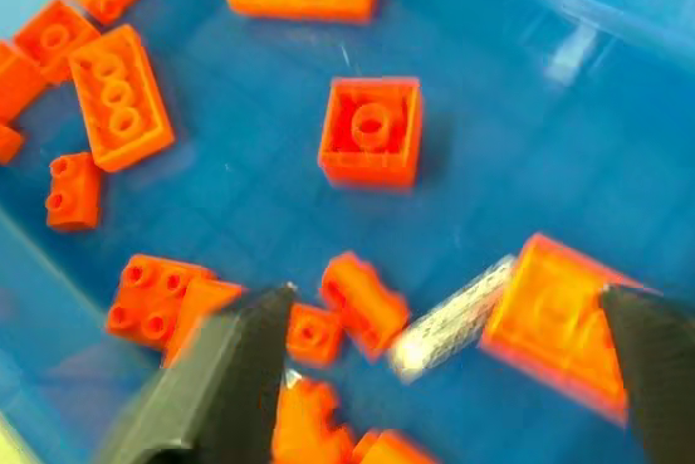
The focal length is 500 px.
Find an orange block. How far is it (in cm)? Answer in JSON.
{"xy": [128, 128], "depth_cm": 19.1}
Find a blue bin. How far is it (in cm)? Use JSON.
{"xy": [603, 98], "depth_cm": 16.8}
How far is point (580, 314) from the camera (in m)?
0.133
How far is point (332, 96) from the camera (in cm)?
16.8
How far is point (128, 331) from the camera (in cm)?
16.5
